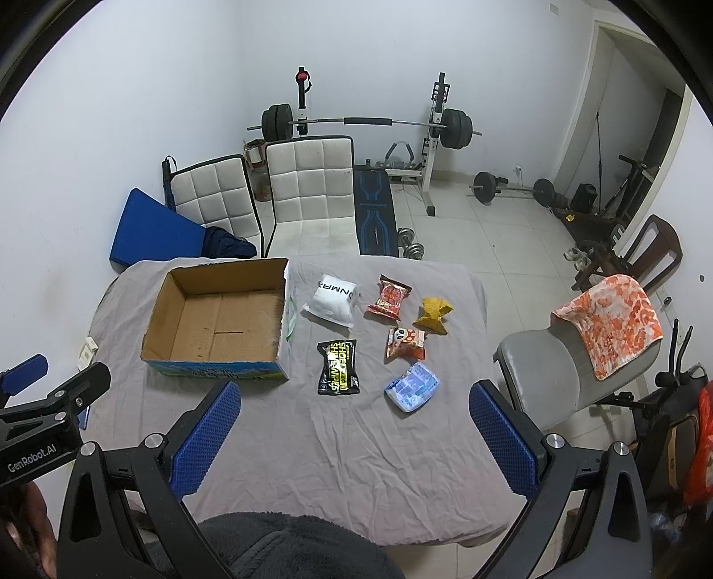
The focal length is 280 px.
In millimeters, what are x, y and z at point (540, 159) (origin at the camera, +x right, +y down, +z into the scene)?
(1879, -1460, 2026)

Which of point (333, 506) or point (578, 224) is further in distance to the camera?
point (578, 224)

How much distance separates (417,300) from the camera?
2.218 ft

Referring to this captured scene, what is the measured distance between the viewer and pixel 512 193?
2.37m

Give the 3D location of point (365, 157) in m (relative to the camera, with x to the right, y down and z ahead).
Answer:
(0.092, -1.269, 2.162)

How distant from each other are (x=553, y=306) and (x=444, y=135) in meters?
1.46

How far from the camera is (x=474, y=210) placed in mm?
2129

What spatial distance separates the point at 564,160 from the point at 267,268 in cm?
302.1

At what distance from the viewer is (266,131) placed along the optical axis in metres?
1.56

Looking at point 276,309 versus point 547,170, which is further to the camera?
point 547,170

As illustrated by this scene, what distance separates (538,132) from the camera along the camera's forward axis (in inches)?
70.06

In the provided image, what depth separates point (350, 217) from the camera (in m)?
1.32

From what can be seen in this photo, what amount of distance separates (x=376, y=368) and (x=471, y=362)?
0.22 meters

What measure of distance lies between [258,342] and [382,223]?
1.33m

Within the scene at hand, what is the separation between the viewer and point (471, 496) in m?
0.41

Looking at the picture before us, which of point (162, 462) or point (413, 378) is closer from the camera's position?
point (162, 462)

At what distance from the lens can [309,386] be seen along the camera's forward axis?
0.55m

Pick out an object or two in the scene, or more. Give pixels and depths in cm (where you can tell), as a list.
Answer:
- white pouch (333, 299): 62.0 cm
- black wipes pack (339, 368): 57.6 cm
- orange towel (611, 321)
- yellow bag (433, 315): 60.6 cm
- blue-white pack (412, 386): 52.9 cm
- red snack bag (389, 297): 65.6 cm
